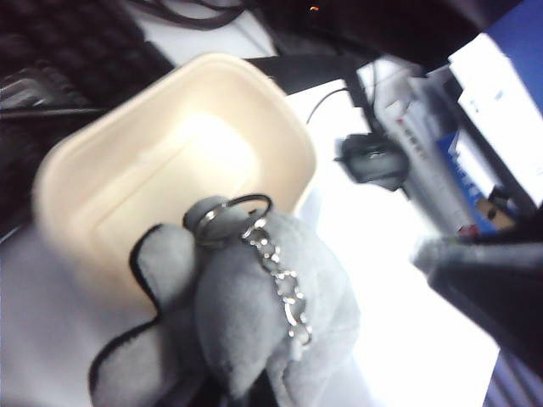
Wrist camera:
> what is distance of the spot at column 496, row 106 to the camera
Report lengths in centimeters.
Maybe 49.0 centimeters.
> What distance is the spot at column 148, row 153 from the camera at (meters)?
Its depth is about 0.248 meters.
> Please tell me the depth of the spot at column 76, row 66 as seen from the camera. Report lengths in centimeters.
I'd say 23.1 centimeters.
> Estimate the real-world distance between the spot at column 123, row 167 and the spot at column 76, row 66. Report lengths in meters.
Looks like 0.067 meters.
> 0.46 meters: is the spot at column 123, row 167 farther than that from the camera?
no
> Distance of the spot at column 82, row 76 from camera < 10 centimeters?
no
